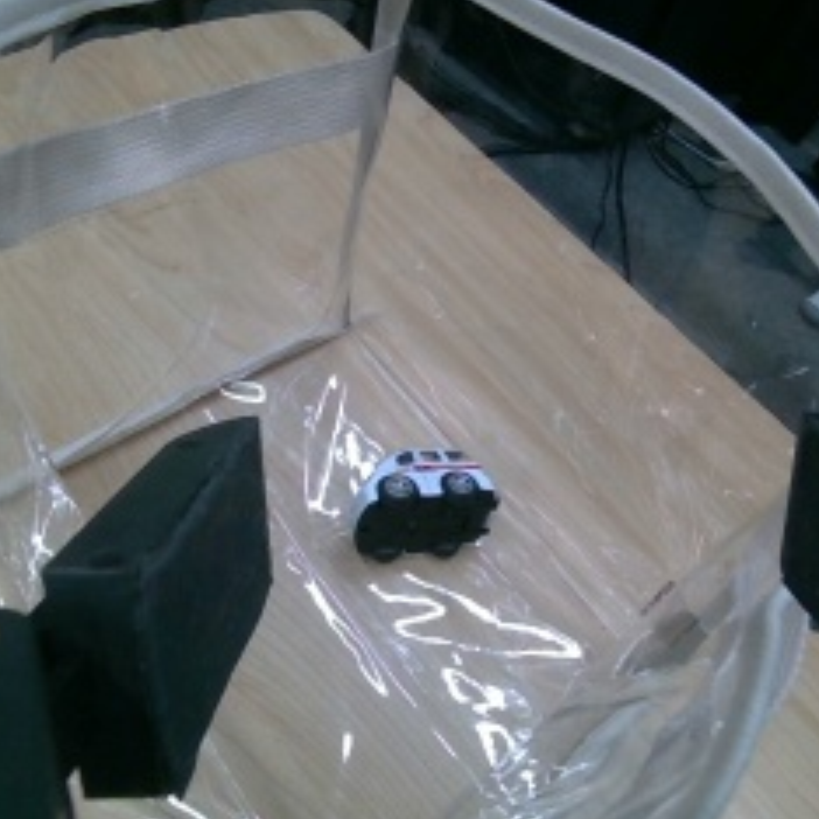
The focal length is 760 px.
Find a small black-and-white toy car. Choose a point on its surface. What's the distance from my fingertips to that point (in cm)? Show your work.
Where the fingertips would meet: pixel (520, 450), depth ≈ 11.2 cm
Small black-and-white toy car: pixel (421, 502), depth ≈ 32.5 cm
Forward = object depth - fingertip depth = 32.5 - 11.2 = 21.3 cm
Right of the fingertips ≈ -2.5 cm
Down from the fingertips ≈ 3.5 cm
Straight-line distance = sqrt(forward^2 + right^2 + down^2) = sqrt(21.3^2 + (-2.5)^2 + 3.5^2) = 21.7 cm
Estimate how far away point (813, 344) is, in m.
2.015
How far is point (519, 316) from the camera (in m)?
0.464
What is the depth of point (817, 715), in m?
0.360
